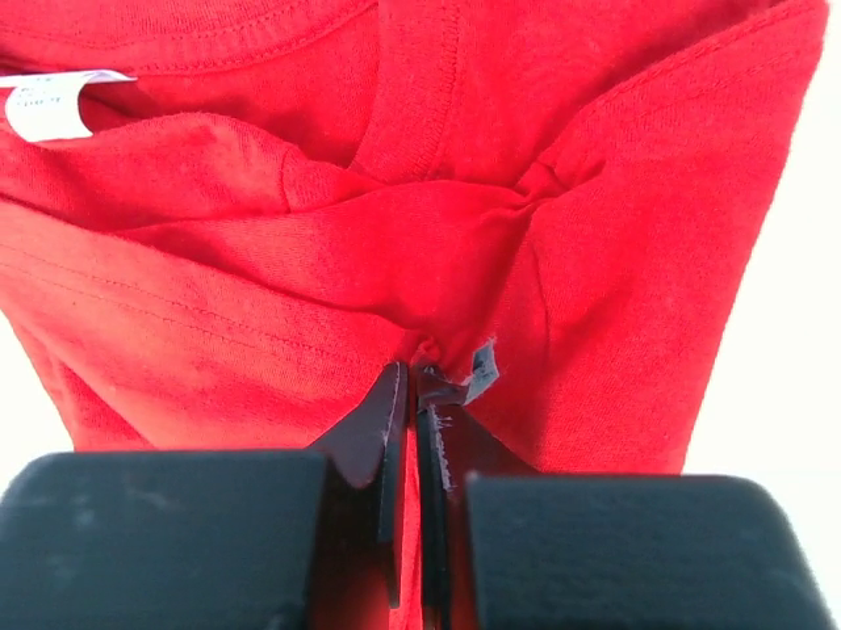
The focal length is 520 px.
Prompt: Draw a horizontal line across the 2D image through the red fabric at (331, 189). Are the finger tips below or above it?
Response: In the 2D image, the finger tips are below the red fabric at (331, 189).

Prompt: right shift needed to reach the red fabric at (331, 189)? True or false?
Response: False

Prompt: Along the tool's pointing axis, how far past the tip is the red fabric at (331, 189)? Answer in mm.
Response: The red fabric at (331, 189) is 33 mm ahead.

